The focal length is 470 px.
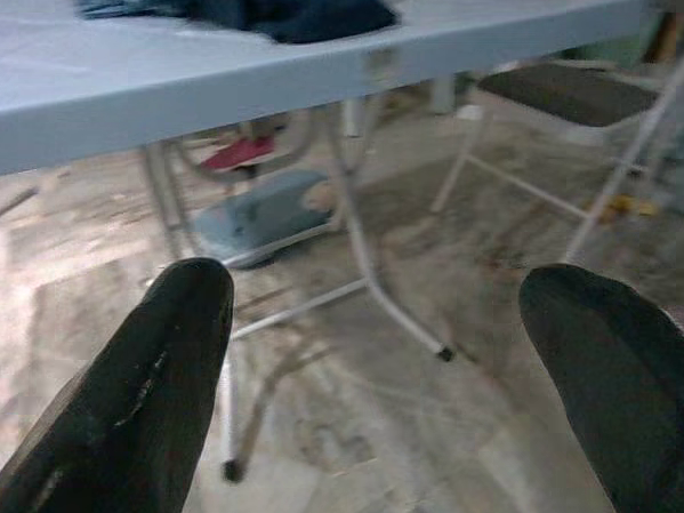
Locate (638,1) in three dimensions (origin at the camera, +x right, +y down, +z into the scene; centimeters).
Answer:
(32.7, -28.0, 49.9)

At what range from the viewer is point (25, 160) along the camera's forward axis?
298mm

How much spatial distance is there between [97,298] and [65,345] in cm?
14.5

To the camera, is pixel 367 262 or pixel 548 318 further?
pixel 367 262

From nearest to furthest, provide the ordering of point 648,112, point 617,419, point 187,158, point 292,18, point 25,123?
point 617,419, point 25,123, point 292,18, point 187,158, point 648,112

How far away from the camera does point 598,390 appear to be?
0.08 meters

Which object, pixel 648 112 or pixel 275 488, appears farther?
pixel 648 112

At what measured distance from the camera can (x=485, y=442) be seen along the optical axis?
0.87 metres

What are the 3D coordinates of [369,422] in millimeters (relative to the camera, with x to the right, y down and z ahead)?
(53, 321, 907)

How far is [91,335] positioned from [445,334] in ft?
2.69

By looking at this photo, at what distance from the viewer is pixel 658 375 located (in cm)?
6.3

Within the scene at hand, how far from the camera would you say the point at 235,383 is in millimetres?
982

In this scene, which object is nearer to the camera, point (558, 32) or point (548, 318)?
point (548, 318)

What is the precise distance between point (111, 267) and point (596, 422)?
1367 millimetres

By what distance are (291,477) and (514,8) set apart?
0.79 metres

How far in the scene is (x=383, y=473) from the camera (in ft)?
2.75

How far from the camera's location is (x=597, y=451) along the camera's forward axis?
0.08 metres

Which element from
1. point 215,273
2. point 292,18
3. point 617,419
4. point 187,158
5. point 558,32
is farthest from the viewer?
point 187,158

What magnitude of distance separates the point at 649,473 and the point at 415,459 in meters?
0.86

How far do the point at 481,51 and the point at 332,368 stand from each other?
0.73 m

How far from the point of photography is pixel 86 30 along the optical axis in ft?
1.42

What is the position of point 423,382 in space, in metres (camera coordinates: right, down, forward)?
(0.168, 0.261, 0.967)

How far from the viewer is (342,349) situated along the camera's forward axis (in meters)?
1.04
